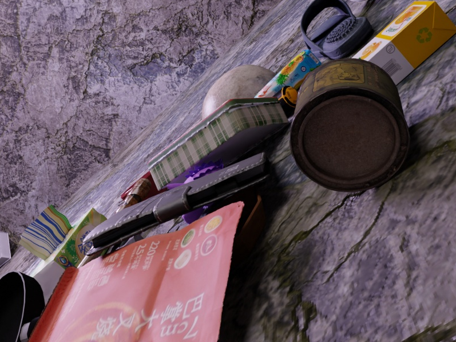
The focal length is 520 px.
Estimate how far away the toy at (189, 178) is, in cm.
71.9
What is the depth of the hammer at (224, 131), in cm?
87.5
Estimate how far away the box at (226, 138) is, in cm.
76.7
